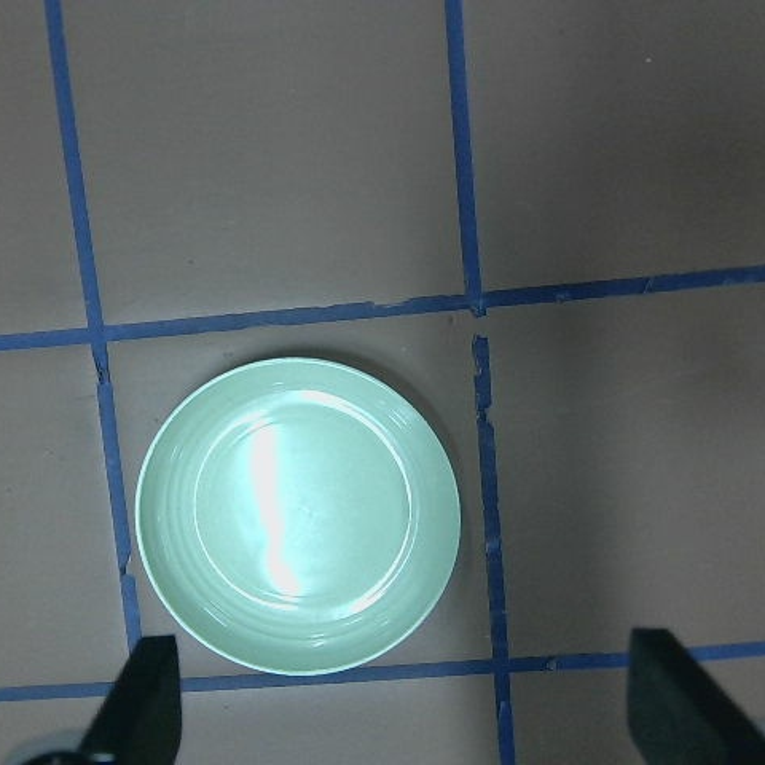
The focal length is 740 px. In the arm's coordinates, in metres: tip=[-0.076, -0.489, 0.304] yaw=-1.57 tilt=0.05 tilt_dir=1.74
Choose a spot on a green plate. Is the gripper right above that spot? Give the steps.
Green plate: pixel (298, 510)
Spot straight below the gripper: (386, 419)
Offset right in the picture: about -0.056 m
Offset up in the picture: about -0.060 m
Picture right, in the arm's axes = (cos(yaw), sin(yaw)) = (cos(-1.57), sin(-1.57)) = (0.001, -1.000)
Picture up, in the arm's axes = (-sin(yaw), cos(yaw)) = (1.000, 0.001)
Move = offset right * picture right + offset up * picture up = -0.056 * (0.001, -1.000) + (-0.060) * (1.000, 0.001) = (-0.060, 0.056) m
New position = tip + move = (-0.076, -0.489) + (-0.060, 0.056) = (-0.136, -0.433) m
Length of the move = sqrt((-0.060)^2 + 0.056^2) = 0.082 m
Lined up (within 0.02 m)? 0.082 >= 0.02, so no
